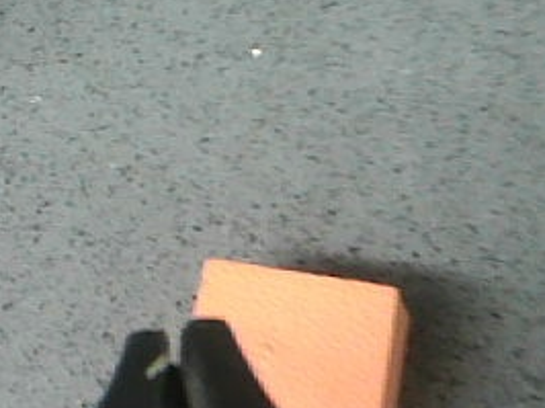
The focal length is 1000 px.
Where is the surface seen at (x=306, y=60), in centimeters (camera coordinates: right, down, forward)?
(1.3, -5.6, 38.8)

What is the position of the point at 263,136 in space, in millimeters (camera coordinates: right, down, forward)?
(-3, -26, 384)

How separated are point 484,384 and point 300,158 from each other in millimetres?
102

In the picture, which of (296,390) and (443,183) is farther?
(443,183)

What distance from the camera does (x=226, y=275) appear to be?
0.308m

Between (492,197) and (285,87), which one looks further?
(285,87)

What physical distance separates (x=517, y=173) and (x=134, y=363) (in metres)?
0.278

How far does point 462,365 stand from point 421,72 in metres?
0.107

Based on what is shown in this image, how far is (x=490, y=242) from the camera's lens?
0.358m

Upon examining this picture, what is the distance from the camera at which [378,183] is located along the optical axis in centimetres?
37.1

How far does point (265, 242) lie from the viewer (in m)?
0.374

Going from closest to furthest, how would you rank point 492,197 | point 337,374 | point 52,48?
point 337,374 → point 492,197 → point 52,48

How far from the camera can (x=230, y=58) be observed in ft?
1.295

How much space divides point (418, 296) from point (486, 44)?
0.316 ft

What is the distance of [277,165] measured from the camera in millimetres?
380

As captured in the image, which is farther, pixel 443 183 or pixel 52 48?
pixel 52 48

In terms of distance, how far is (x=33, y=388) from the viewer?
377 millimetres

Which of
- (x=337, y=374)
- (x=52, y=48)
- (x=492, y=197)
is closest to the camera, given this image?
(x=337, y=374)

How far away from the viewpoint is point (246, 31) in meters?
0.396

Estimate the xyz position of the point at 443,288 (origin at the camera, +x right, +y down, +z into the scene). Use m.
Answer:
(0.059, 0.029, 0.357)

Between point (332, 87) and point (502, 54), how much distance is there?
0.205 ft

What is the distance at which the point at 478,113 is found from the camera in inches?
14.54

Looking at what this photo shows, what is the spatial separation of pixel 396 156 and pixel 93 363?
136mm
